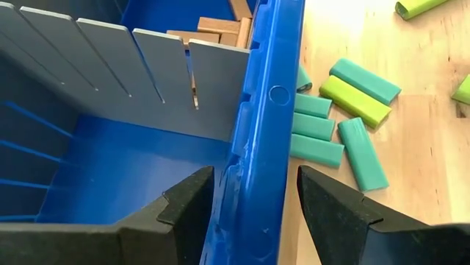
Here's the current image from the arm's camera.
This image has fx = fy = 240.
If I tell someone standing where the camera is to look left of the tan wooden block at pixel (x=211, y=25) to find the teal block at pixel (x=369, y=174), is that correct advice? no
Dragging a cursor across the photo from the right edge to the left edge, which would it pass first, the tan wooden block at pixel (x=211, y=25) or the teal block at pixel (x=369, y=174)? the teal block
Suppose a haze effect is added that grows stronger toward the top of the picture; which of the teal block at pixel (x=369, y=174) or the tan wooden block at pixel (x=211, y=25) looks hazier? the tan wooden block
